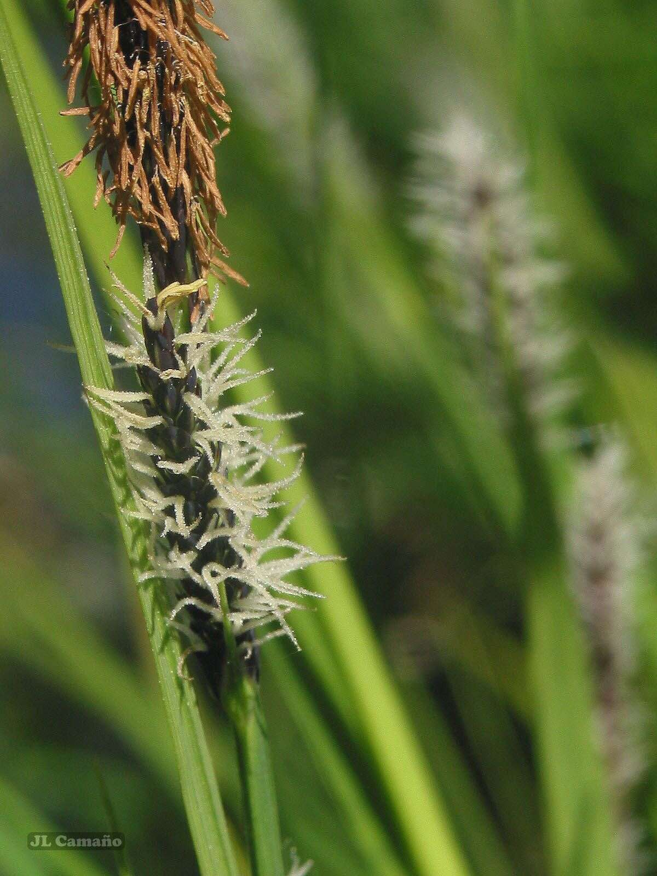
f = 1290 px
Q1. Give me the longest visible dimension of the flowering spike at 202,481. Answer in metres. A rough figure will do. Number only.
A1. 0.02

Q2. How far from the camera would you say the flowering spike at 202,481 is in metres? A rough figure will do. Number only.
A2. 0.06

